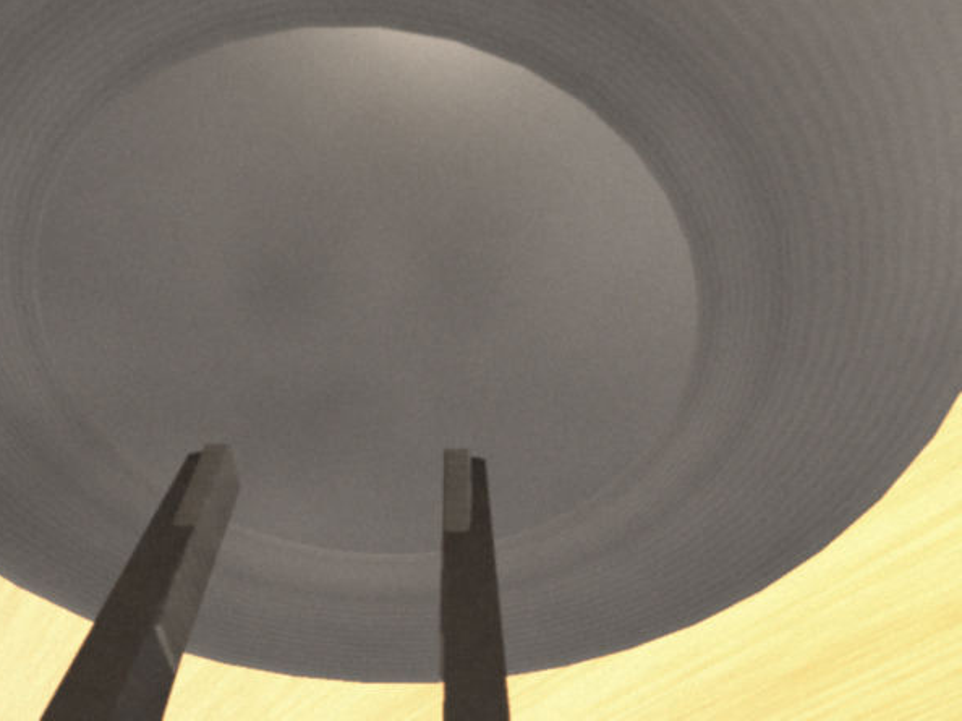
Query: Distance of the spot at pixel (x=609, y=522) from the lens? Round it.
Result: 19 cm
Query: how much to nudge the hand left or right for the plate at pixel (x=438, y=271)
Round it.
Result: 2 cm right
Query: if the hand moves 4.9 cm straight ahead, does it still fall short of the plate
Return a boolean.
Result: False
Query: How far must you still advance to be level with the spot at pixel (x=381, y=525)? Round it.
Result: 3 cm
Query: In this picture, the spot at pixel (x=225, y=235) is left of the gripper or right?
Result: Left
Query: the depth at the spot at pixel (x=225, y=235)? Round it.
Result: 14 cm
